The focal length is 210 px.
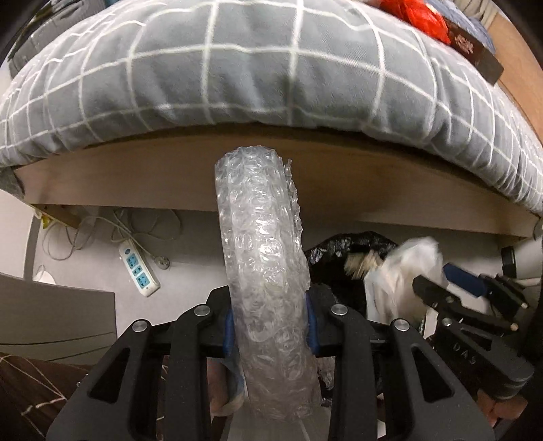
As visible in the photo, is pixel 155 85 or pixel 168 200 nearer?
pixel 155 85

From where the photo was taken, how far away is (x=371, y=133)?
114 mm

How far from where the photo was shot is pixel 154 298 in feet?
1.593

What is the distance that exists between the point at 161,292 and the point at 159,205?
0.321 meters

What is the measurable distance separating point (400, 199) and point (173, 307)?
556mm

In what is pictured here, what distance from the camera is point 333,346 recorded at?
2.51 inches

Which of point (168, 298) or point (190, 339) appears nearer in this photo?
point (190, 339)

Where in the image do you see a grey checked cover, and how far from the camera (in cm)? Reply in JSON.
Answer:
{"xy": [258, 68], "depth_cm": 8.5}

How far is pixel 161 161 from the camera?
183 mm

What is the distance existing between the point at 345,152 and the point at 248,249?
121 millimetres

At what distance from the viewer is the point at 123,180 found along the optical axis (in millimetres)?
218

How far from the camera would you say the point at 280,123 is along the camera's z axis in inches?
4.64

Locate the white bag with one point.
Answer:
(404, 271)

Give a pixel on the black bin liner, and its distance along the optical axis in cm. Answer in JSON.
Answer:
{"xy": [339, 251], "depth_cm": 29.1}

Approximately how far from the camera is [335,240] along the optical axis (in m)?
0.293

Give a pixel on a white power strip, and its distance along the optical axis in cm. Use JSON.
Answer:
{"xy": [139, 271], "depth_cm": 47.7}

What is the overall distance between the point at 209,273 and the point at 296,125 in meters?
0.476

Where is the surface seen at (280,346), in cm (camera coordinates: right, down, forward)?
(0.5, 5.2, 7.7)

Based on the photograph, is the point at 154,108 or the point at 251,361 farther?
the point at 154,108

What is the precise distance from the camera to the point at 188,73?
0.279 ft

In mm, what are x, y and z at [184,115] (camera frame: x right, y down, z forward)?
(-51, -65, 107)
